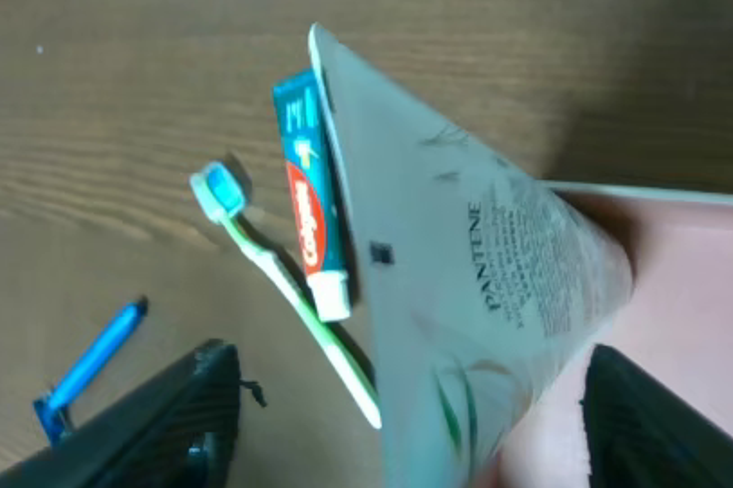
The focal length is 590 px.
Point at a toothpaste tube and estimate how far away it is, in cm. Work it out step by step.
Pixel: (296, 92)
Endpoints: (293, 78), (334, 320)
Span in the image = √((334 - 293)² + (320 - 78)²) = 245 px
True span ≈ 14.4 cm
Distance = focal length · true span / span in the image = 590 · 14.4 / 245 = 34.7 cm
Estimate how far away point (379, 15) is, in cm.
34.3
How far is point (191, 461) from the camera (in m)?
0.075
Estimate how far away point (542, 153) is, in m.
0.288
